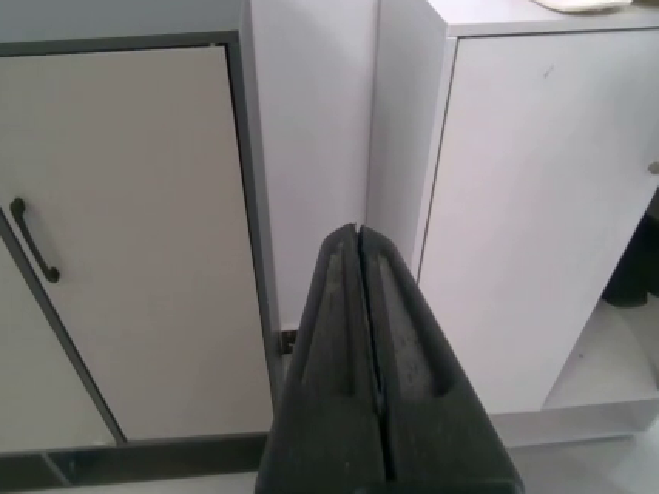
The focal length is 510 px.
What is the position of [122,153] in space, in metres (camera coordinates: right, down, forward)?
(-0.188, -0.085, 0.457)

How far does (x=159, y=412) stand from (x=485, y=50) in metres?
0.623

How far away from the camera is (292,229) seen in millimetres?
878

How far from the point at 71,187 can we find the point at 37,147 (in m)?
0.046

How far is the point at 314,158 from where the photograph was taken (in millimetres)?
794

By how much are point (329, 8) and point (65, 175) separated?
0.395 metres

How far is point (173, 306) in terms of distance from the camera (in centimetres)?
58.3

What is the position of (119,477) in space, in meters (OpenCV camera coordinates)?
(-0.358, 0.394, 0.836)

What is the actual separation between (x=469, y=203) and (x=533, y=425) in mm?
562

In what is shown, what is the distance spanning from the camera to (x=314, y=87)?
2.368 feet

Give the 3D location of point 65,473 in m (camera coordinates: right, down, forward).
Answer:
(-0.430, 0.368, 0.793)

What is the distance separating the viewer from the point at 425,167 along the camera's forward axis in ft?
1.763

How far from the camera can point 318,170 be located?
809 mm

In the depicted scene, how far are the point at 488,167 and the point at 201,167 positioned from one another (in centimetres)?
29.3

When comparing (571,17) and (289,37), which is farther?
(289,37)

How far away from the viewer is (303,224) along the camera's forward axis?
87.3cm

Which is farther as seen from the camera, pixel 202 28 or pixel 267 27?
pixel 267 27

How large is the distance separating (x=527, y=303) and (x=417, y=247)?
18.3 centimetres

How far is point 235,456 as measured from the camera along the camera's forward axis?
2.783 feet

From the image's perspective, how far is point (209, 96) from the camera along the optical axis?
0.439m
